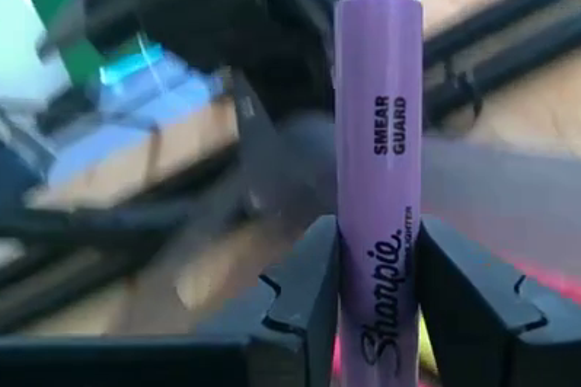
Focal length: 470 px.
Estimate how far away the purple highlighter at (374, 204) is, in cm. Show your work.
Actual size ≈ 1.6 cm
Endpoints: (339, 205), (420, 204)
Size in pixels = √((420 - 339)² + (205 - 204)²) = 81 px
Distance = focal length · actual size / size in pixels = 470 · 1.6 / 81 = 9.3 cm
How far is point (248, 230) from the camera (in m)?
0.30
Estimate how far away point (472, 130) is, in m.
0.28
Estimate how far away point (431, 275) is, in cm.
8.8
